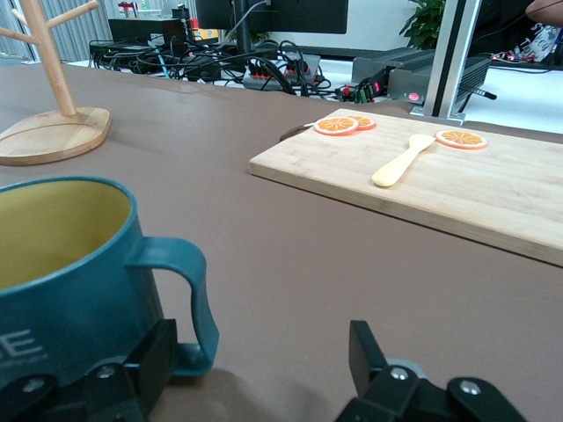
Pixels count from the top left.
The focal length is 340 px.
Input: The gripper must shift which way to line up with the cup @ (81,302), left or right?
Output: Left
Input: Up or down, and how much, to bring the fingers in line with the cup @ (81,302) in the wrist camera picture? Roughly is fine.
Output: Up by 4 cm
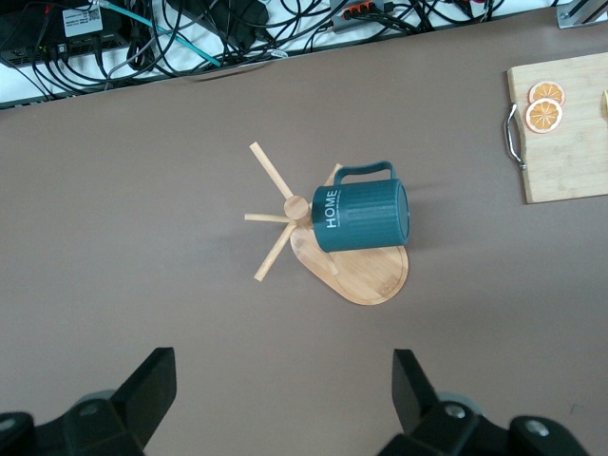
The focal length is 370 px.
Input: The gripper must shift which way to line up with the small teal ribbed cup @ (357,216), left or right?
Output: Right
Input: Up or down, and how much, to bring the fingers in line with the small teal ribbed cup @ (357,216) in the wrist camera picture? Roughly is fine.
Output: Up by 6 cm
